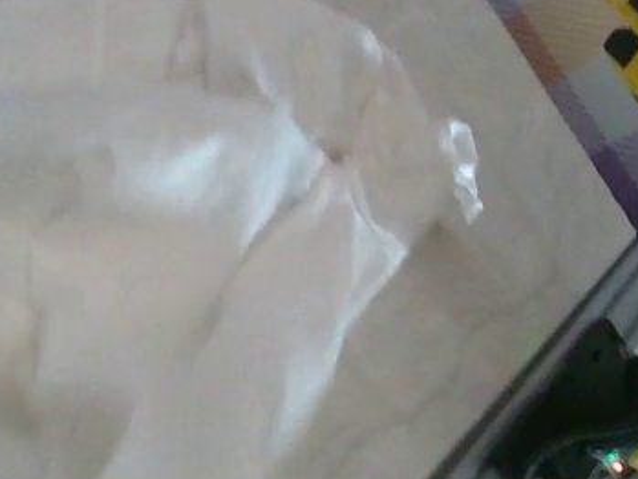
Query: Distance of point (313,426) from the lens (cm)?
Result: 41.4 cm
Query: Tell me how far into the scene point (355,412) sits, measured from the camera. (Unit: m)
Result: 0.435 m
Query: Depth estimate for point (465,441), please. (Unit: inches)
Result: 18.8 in
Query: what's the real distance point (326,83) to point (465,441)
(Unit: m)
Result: 0.267 m
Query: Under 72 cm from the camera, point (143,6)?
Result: yes
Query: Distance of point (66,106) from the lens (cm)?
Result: 39.4 cm
